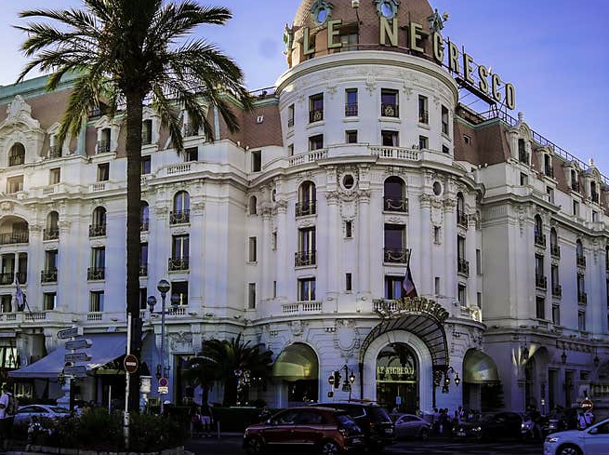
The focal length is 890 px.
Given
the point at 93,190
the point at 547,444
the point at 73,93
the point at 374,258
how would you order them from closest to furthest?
1. the point at 547,444
2. the point at 73,93
3. the point at 374,258
4. the point at 93,190

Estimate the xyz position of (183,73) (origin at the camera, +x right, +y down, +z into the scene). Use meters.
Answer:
(-4.36, -5.57, 32.07)

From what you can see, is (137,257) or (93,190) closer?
(137,257)

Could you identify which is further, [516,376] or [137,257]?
[516,376]

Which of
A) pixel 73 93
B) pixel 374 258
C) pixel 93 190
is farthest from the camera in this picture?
pixel 93 190

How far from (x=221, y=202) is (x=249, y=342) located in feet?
31.0

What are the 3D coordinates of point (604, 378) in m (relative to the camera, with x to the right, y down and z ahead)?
(25.30, 12.69, 75.57)

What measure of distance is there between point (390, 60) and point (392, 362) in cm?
1880

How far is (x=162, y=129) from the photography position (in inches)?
2475

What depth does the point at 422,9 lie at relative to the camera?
60123mm

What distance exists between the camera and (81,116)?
33.7 m

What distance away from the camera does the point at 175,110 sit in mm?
62580

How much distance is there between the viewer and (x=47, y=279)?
6469 centimetres

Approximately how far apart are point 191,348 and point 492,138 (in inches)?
1068

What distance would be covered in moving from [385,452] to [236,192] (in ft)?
105

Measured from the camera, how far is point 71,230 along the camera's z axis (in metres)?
64.7

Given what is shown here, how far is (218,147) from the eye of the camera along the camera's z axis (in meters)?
59.9

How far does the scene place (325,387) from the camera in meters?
53.5

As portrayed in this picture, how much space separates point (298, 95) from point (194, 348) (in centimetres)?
1784

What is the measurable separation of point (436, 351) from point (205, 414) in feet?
46.6

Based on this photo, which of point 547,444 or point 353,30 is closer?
point 547,444

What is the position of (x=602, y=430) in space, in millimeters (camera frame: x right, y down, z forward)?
(8232, 5607, 24839)

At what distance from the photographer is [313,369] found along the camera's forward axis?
178ft
